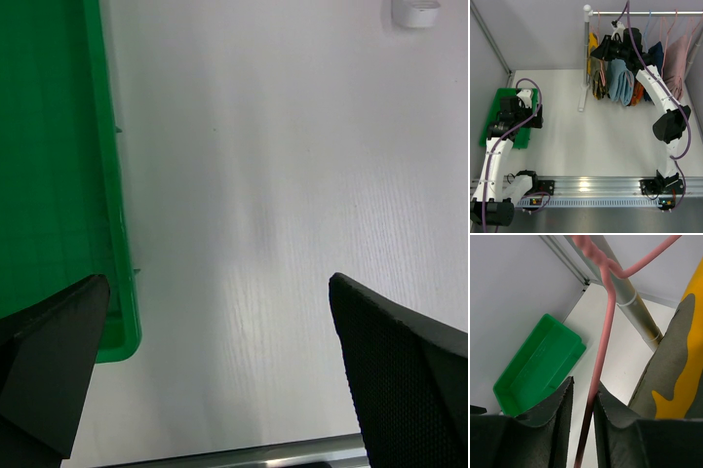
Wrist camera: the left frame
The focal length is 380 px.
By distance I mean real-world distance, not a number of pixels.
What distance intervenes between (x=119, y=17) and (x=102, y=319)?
0.985 feet

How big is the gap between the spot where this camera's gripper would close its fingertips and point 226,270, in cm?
20.4

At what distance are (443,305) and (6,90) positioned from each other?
0.447 metres

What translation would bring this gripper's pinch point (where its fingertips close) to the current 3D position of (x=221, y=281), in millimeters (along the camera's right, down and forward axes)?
(-4, 24, 204)

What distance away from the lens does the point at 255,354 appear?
0.359 m

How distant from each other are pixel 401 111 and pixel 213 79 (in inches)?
6.81

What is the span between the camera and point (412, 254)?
0.361 meters

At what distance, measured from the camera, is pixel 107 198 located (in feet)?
0.974

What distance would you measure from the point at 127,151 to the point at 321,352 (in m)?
0.259

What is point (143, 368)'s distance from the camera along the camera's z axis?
35.4 centimetres

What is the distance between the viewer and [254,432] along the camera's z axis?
0.363m

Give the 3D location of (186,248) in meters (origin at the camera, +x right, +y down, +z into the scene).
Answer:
(-0.044, 0.014, 0.349)

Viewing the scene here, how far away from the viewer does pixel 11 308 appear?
34.2 cm

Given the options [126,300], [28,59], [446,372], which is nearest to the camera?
[446,372]

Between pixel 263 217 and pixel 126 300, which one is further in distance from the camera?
pixel 263 217

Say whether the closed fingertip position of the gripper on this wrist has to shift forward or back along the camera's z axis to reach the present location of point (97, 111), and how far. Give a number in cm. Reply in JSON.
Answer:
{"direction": "forward", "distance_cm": 14.1}

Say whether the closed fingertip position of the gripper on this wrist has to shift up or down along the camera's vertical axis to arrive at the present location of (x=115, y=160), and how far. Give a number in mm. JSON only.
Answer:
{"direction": "up", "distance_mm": 77}

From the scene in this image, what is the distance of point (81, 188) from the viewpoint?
0.337 meters

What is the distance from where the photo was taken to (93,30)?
284 mm

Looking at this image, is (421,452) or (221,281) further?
(221,281)

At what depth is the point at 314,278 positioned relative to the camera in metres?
0.357

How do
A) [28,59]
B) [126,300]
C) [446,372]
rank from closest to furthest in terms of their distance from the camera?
[446,372]
[126,300]
[28,59]

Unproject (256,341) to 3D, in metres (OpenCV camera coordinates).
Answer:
(0.021, 0.101, 0.358)

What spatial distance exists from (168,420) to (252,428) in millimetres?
81

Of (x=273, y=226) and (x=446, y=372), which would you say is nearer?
(x=446, y=372)

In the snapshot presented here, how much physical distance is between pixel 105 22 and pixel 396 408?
14.42 inches

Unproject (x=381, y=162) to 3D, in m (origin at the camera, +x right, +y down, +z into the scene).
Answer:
(0.134, -0.065, 0.354)
